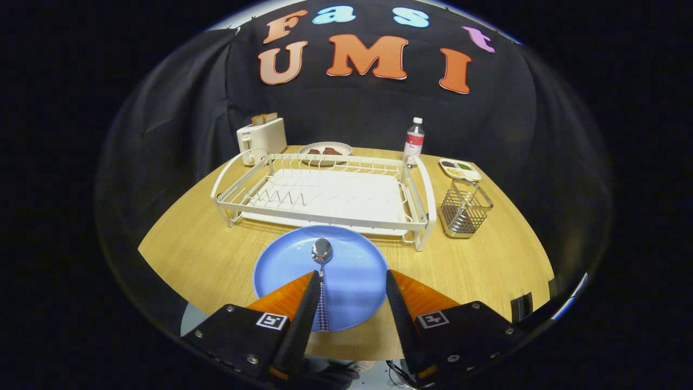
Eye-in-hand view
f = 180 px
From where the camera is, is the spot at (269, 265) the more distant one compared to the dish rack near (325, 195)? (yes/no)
no

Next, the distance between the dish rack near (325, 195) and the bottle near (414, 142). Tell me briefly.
Best guess: 34.7 cm.

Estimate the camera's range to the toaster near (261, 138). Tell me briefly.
Roughly 48.4 cm from the viewpoint.

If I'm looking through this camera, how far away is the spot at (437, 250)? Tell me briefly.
Maybe 26.7 cm.

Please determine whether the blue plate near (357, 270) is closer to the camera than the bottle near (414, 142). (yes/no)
yes

